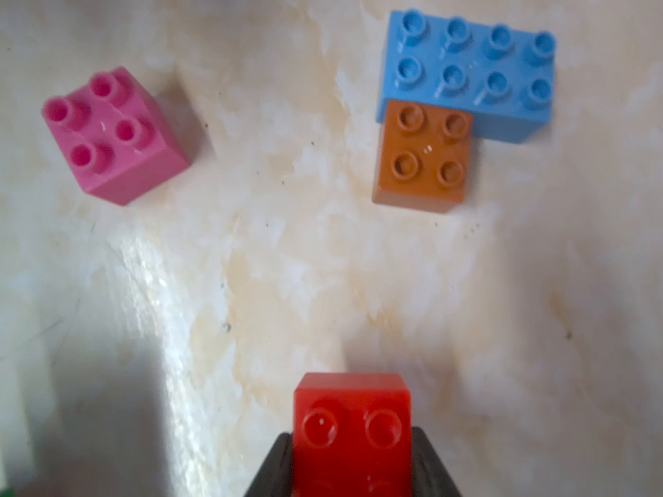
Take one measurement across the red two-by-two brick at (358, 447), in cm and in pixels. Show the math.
Physical size ≈ 3.0 cm
Edges: (292, 447), (410, 448)
Size in the image = √((410 - 292)² + (448 - 447)²) = 118 px
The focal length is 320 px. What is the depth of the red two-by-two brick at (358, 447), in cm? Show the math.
Depth = focal length × physical size / size in the image = 320 × 3.0 / 118 = 8.1 cm
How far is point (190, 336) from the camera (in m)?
0.124
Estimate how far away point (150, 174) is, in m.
0.118
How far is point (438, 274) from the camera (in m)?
0.132
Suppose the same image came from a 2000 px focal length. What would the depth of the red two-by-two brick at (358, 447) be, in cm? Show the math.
Depth = focal length × physical size / size in the image = 2000 × 3.0 / 118 = 50.8 cm
